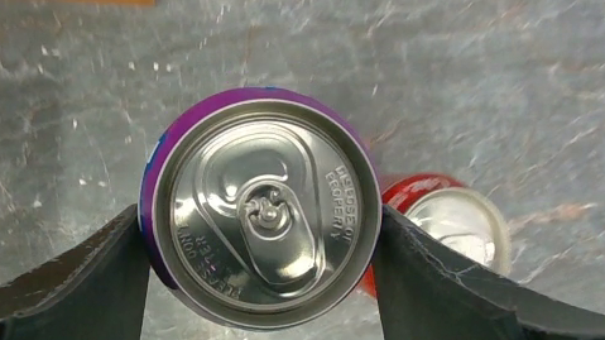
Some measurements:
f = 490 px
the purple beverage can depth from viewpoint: 119 millimeters.
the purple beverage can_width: 59 millimeters.
